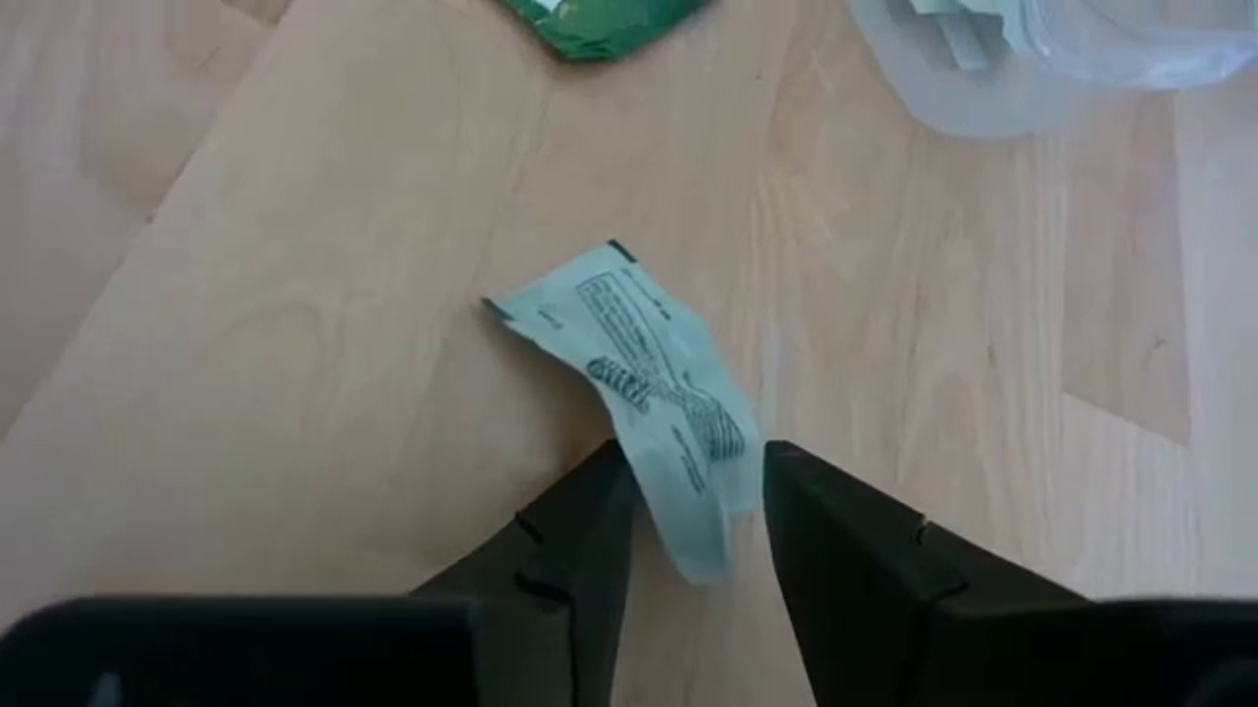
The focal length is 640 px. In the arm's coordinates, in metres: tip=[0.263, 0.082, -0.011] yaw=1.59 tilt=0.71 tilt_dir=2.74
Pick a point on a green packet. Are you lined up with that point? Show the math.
Green packet: pixel (596, 30)
Where the gripper would land if it went straight down: (693, 465)
Gap right in the picture ≈ -0.018 m
Gap up in the picture ≈ 0.085 m
Picture right, in the arm's axes = (cos(yaw), sin(yaw)) = (cos(1.59), sin(1.59)) = (-0.019, 1.000)
Picture up, in the arm's axes = (-sin(yaw), cos(yaw)) = (-1.000, -0.019)
Move = gap right * picture right + gap up * picture up = -0.018 * (-0.019, 1.000) + 0.085 * (-1.000, -0.019) = (-0.085, -0.020) m
Target = tip + move = (0.263, 0.082) + (-0.085, -0.020) = (0.178, 0.062) m
Distance to move = sqrt((-0.085)^2 + (-0.020)^2) = 0.087 m
Lined up (within 0.02 m)? 0.087 >= 0.02, so no
